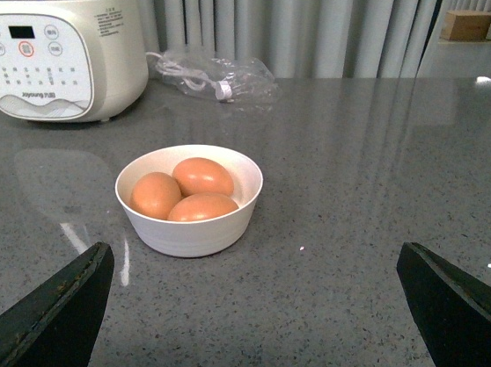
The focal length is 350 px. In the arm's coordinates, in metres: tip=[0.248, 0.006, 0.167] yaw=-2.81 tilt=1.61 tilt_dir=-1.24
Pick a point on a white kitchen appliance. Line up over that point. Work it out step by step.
White kitchen appliance: pixel (56, 38)
Where the gripper would land: below the image
Error right in the image ~ -0.201 m
Error up in the image ~ 0.357 m
Image right, in the arm's axes = (cos(yaw), sin(yaw)) = (cos(-2.81), sin(-2.81)) = (-0.946, -0.326)
Image up, in the arm's axes = (-sin(yaw), cos(yaw)) = (0.326, -0.946)
Move = error right * image right + error up * image up = -0.201 * (-0.946, -0.326) + 0.357 * (0.326, -0.946) = (0.307, -0.272) m
Target = tip + move = (0.248, 0.006) + (0.307, -0.272) = (0.555, -0.266) m
Length of the move = sqrt(0.307**2 + (-0.272)**2) = 0.410 m
Already lined up (within 0.02 m)? 0.410 >= 0.02, so no
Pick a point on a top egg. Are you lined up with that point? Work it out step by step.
Top egg: pixel (197, 176)
Where the gripper would land: below the image
Error right in the image ~ -0.031 m
Error up in the image ~ 0.186 m
Image right, in the arm's axes = (cos(yaw), sin(yaw)) = (cos(-2.81), sin(-2.81)) = (-0.946, -0.326)
Image up, in the arm's axes = (-sin(yaw), cos(yaw)) = (0.326, -0.946)
Move = error right * image right + error up * image up = -0.031 * (-0.946, -0.326) + 0.186 * (0.326, -0.946) = (0.090, -0.166) m
Target = tip + move = (0.248, 0.006) + (0.090, -0.166) = (0.338, -0.160) m
Length of the move = sqrt(0.090**2 + (-0.166)**2) = 0.189 m
Lined up (within 0.02 m)? 0.189 >= 0.02, so no
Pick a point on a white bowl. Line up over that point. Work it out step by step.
White bowl: pixel (197, 239)
Where the gripper would land: below the image
Error right in the image ~ -0.027 m
Error up in the image ~ 0.120 m
Image right, in the arm's axes = (cos(yaw), sin(yaw)) = (cos(-2.81), sin(-2.81)) = (-0.946, -0.326)
Image up, in the arm's axes = (-sin(yaw), cos(yaw)) = (0.326, -0.946)
Move = error right * image right + error up * image up = -0.027 * (-0.946, -0.326) + 0.120 * (0.326, -0.946) = (0.065, -0.105) m
Target = tip + move = (0.248, 0.006) + (0.065, -0.105) = (0.313, -0.099) m
Length of the move = sqrt(0.065**2 + (-0.105)**2) = 0.123 m
Already lined up (within 0.02 m)? 0.123 >= 0.02, so no
